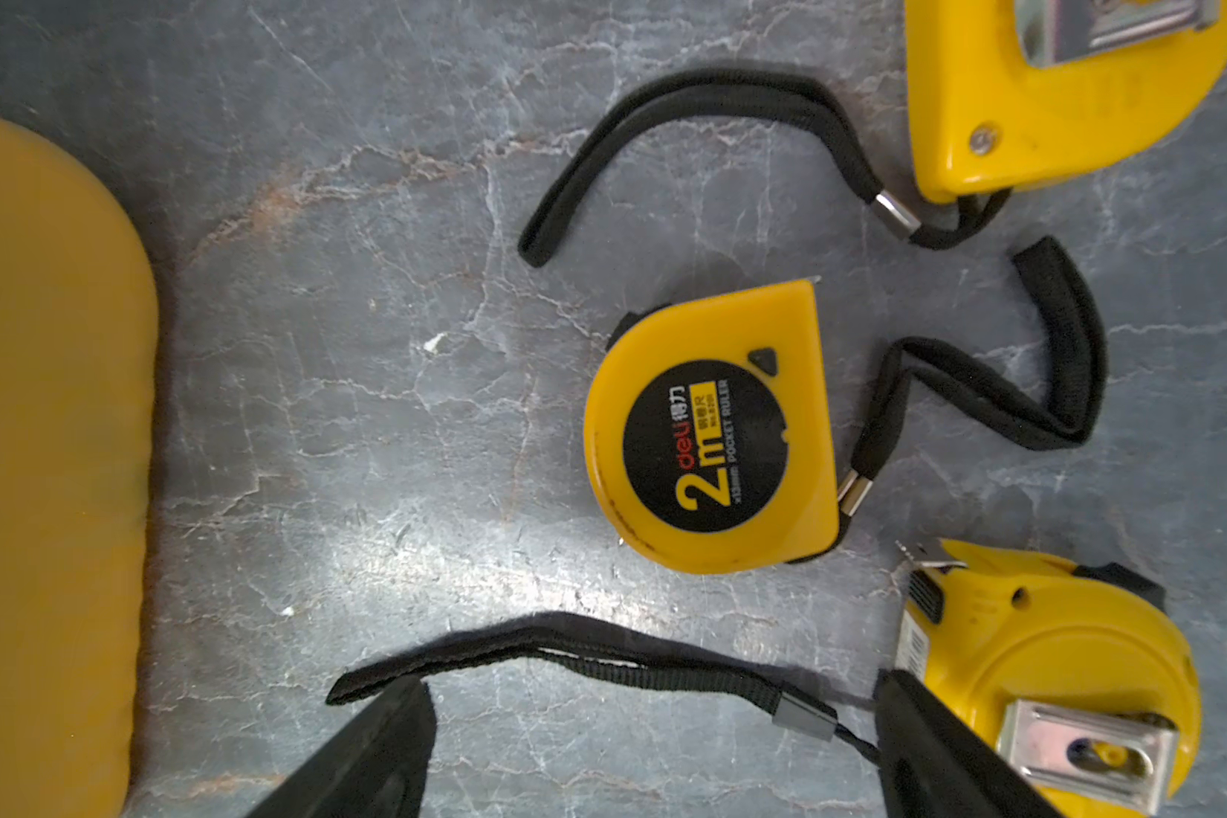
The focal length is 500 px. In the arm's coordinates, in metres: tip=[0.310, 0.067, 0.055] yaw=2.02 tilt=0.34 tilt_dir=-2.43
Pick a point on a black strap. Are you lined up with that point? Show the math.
Black strap: at (779, 97)
Spot straight below the gripper: (667, 598)
Gap right in the image ≈ 0.026 m
Gap up in the image ≈ 0.121 m
Image right, in the arm's axes = (cos(yaw), sin(yaw)) = (cos(2.02), sin(2.02)) = (-0.434, 0.901)
Image up, in the arm's axes = (-sin(yaw), cos(yaw)) = (-0.901, -0.434)
Move = gap right · image right + gap up · image up = 0.026 · (-0.434, 0.901) + 0.121 · (-0.901, -0.434) = (-0.120, -0.029) m
New position = tip + move = (0.310, 0.067) + (-0.120, -0.029) = (0.190, 0.038) m
Length of the move = √((-0.120)² + (-0.029)²) = 0.123 m
Lined up (within 0.02 m)? 0.123 ≥ 0.02, so no
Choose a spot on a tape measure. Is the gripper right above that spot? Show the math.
Tape measure: at (1047, 648)
Spot straight below the gripper: (667, 598)
Gap right in the image ≈ 0.084 m
Gap up in the image ≈ 0.006 m (measured in the arm's xy plane; from this camera angle, the point appears below the landing spot)
Image right, in the arm's axes = (cos(yaw), sin(yaw)) = (cos(2.02), sin(2.02)) = (-0.434, 0.901)
Image up, in the arm's axes = (-sin(yaw), cos(yaw)) = (-0.901, -0.434)
Move = gap right · image right + gap up · image up = 0.084 · (-0.434, 0.901) + 0.006 · (-0.901, -0.434) = (-0.042, 0.073) m
New position = tip + move = (0.310, 0.067) + (-0.042, 0.073) = (0.268, 0.140) m
Length of the move = √((-0.042)² + 0.073²) = 0.084 m
Lined up (within 0.02 m)? 0.084 ≥ 0.02, so no
